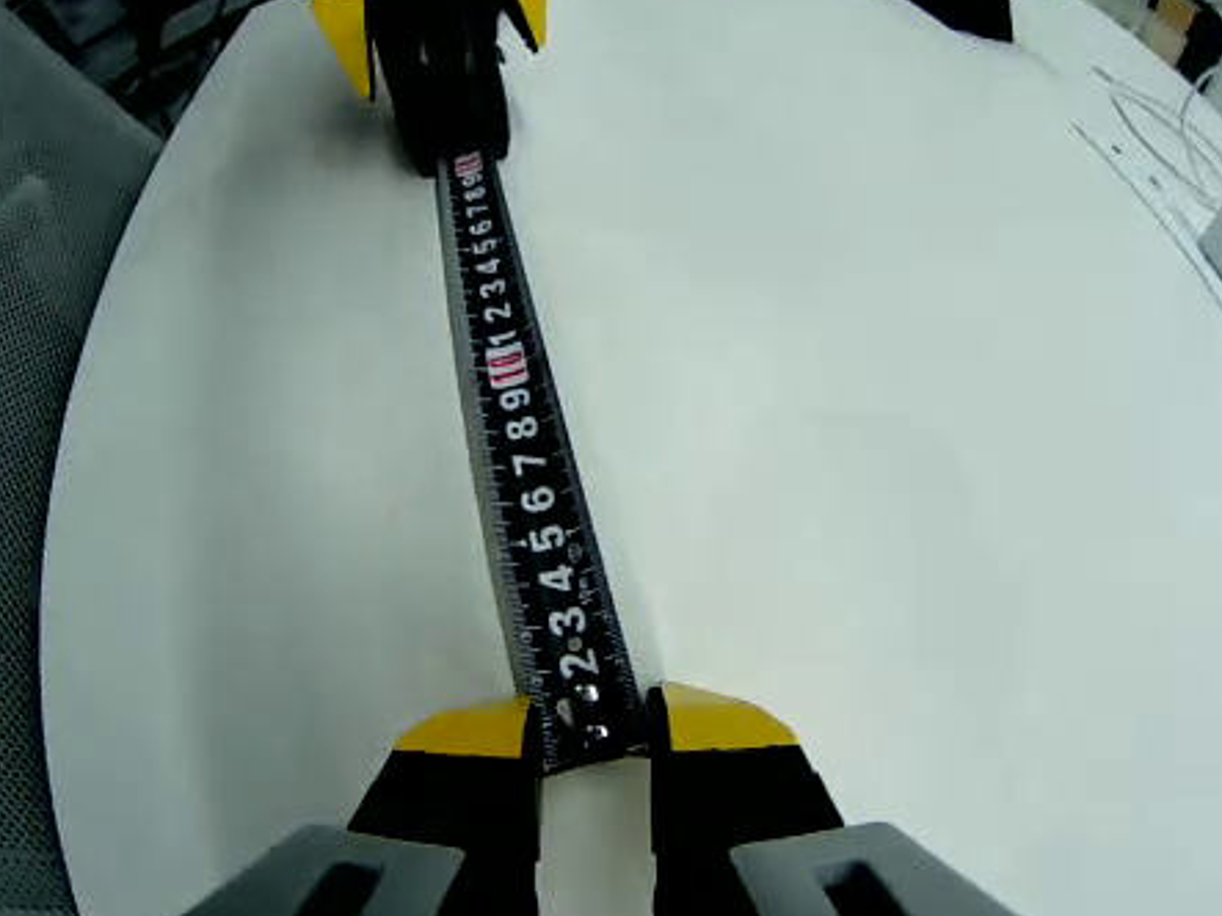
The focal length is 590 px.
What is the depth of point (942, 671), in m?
0.121
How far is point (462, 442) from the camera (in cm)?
16.1
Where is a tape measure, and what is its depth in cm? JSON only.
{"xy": [553, 597], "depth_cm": 13.1}
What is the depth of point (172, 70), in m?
1.019
